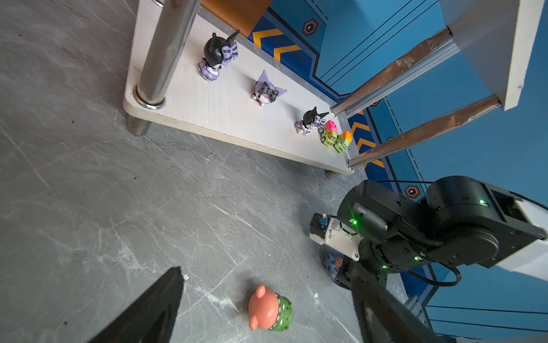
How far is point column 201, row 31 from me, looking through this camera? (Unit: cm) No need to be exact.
Approximately 30cm.
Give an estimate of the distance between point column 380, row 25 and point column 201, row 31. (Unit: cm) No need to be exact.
Somewhere around 58cm.
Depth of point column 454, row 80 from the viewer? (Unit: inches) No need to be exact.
The camera is 26in from point column 454, row 80.
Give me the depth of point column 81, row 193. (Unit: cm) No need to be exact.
That's 19cm.
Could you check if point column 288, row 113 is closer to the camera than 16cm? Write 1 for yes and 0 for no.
0
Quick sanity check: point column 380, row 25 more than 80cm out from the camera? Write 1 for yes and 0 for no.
0
